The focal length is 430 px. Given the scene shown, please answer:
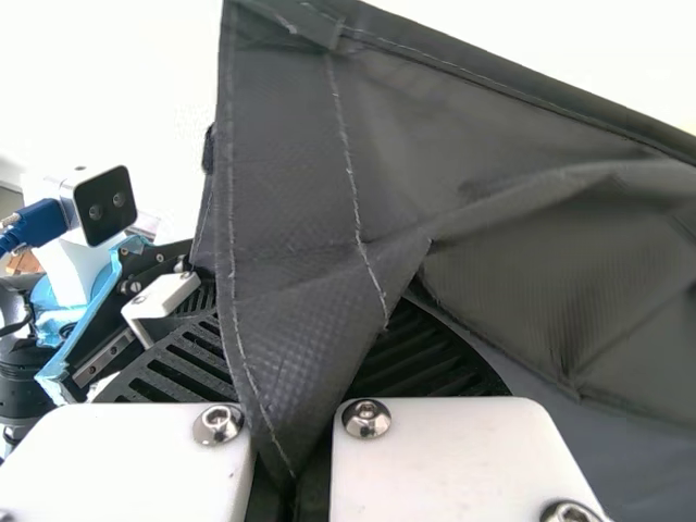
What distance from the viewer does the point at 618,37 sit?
1.186 feet

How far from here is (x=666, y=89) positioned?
0.380m

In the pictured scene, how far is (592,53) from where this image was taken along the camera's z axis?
14.76 inches

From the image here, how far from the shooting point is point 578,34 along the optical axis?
368 millimetres

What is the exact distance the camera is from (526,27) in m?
0.377

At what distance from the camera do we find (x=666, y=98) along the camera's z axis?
1.265 ft

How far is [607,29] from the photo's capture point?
1.183 feet
